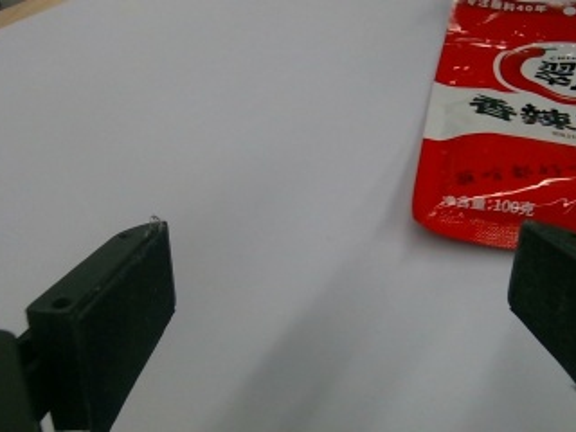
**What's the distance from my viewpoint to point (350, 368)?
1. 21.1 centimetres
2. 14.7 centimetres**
2.

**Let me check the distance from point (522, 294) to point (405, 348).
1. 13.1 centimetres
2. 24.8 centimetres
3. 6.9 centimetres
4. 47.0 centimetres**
3.

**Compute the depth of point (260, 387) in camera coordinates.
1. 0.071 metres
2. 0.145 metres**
2.

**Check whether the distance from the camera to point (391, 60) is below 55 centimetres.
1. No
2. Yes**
2.

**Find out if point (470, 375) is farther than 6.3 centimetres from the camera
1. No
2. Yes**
2.

